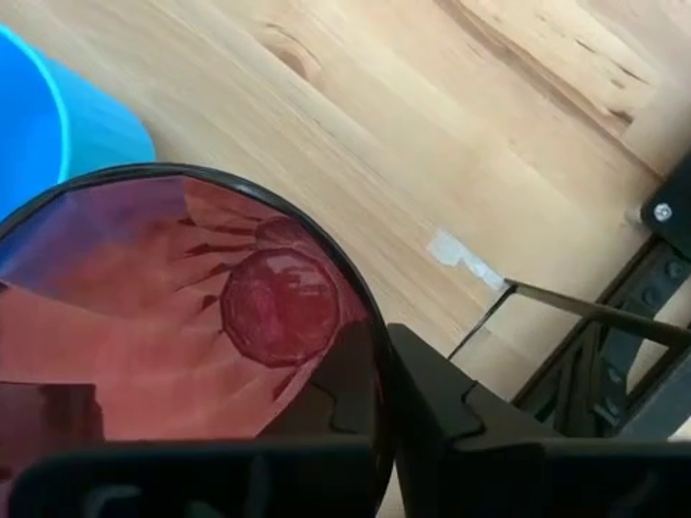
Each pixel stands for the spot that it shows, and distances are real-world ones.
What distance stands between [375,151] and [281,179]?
0.071 metres

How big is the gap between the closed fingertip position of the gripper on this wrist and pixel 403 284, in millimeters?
133

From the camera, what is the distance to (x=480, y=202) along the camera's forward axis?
0.931 feet

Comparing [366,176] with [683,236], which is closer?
[366,176]

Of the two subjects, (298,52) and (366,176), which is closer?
(366,176)

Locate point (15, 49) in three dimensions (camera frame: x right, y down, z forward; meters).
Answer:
(-0.111, -0.071, 0.156)

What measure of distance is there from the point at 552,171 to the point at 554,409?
0.140 metres

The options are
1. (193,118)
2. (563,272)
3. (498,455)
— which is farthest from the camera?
(563,272)

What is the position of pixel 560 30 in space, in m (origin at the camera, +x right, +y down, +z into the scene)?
(0.130, -0.138, 0.282)

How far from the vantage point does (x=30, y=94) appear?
0.671 feet

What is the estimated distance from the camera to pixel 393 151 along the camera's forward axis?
11.08 inches

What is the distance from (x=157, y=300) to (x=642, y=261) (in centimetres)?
26.9

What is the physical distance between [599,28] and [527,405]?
0.231 meters

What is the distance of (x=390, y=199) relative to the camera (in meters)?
0.238

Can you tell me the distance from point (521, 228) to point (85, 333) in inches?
9.61

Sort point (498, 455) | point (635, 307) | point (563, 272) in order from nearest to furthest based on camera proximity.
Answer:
point (498, 455)
point (635, 307)
point (563, 272)

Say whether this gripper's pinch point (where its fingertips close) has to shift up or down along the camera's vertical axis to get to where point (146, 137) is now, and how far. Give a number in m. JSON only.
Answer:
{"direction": "up", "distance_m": 0.078}

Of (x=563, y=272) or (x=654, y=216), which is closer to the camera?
(x=654, y=216)

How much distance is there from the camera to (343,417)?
6.3 cm

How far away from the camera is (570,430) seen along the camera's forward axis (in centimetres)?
23.3

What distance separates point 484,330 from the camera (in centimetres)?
28.8

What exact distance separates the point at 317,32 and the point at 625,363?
0.835 ft

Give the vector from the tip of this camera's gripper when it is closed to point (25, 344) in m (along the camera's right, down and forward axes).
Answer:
(-0.087, 0.001, 0.002)

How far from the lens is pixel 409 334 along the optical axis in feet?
0.325

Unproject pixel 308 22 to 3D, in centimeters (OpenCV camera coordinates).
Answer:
(-2.2, -14.1, 27.7)

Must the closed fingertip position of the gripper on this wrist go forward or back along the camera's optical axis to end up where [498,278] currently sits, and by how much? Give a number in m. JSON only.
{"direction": "forward", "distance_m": 0.132}

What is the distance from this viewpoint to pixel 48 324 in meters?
0.114
